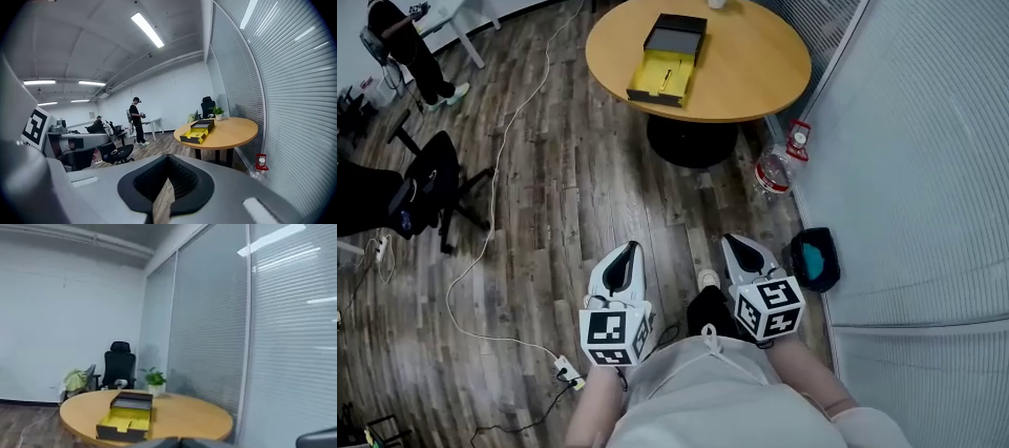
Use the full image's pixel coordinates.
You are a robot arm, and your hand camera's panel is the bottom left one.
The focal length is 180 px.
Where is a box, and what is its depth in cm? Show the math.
Pixel: (124, 416)
Endpoints: (107, 414), (151, 420)
Size in pixels = √((151 - 107)² + (420 - 414)²) = 44 px
Real size ≈ 21.6 cm
Distance = focal length × real size / size in pixels = 180 × 21.6 / 44 = 88.4 cm
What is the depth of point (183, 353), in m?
1.802
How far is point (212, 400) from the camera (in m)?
1.354
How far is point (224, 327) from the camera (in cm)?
132.2
